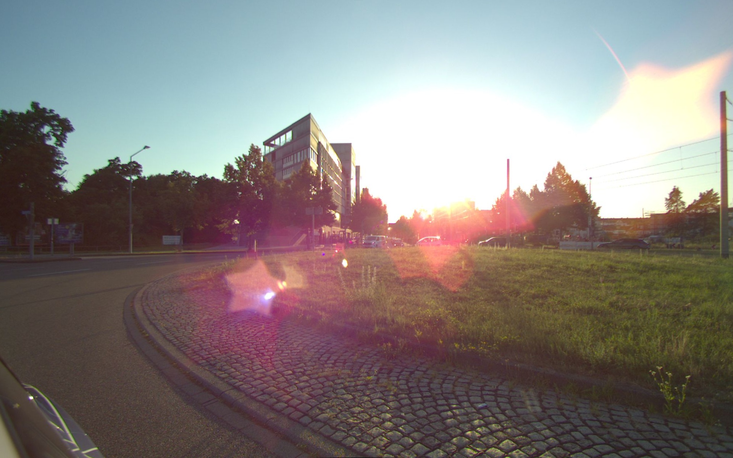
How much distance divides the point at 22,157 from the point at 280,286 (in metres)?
42.4

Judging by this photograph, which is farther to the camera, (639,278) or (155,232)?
(155,232)

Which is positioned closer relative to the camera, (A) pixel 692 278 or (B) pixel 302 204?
(A) pixel 692 278

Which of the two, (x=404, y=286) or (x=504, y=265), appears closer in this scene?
(x=404, y=286)

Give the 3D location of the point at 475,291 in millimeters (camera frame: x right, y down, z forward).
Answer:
(2388, 1298, 7916)

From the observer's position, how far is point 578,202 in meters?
64.9

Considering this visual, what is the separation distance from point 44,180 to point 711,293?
164 ft

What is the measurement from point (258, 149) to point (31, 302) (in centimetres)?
4397

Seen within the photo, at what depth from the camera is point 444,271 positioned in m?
11.5

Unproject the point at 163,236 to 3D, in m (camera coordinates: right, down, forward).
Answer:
(-40.34, 1.72, 77.72)

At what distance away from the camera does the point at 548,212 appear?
225 ft

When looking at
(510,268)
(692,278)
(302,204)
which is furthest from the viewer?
(302,204)

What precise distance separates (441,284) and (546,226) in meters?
71.0

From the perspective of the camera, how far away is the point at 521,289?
7.83 m

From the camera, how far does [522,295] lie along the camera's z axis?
7327 millimetres

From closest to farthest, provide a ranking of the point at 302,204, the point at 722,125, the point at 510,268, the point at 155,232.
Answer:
the point at 510,268 < the point at 722,125 < the point at 302,204 < the point at 155,232

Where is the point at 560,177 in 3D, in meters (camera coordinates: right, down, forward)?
(35.77, -8.71, 68.25)

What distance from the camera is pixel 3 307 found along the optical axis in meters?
8.07

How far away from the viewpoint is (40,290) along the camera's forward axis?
10798 mm

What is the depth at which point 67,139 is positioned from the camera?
42821 millimetres

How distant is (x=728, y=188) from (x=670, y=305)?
1953cm

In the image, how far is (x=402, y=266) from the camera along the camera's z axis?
13.3 meters

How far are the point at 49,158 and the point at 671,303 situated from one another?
60.6 m
